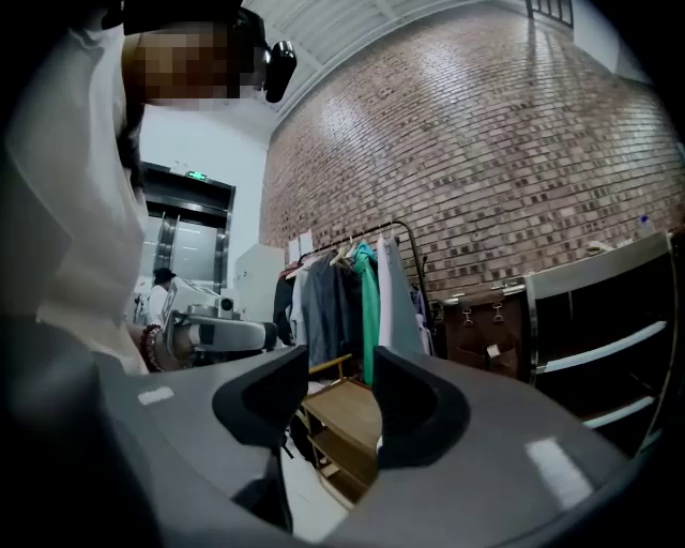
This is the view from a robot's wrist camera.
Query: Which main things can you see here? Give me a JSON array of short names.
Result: ["clothes rack", "hanging clothes", "brick wall", "wooden shelves", "gripper jaws", "person in white", "bracelet", "green exit sign", "doorway"]
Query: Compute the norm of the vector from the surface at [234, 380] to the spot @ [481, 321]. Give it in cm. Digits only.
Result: 64.1
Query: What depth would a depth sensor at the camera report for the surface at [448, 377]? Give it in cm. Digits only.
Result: 4.8
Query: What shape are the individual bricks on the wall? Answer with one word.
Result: Rectangular
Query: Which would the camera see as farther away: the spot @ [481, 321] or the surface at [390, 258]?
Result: surface at [390, 258]
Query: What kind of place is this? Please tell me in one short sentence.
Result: It is an indoor room with a brick-patterned wall and a white ceiling.
